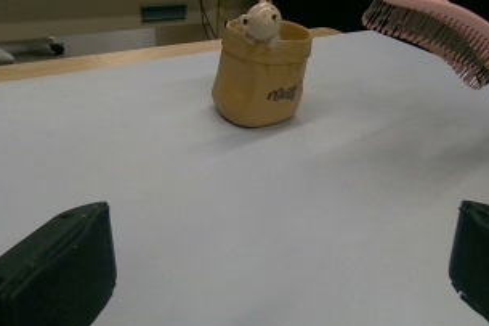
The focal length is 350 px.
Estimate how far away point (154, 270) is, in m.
0.190
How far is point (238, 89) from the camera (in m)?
0.299
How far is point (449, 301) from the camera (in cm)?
19.7
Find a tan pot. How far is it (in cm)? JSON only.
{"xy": [260, 71], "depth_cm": 28.6}
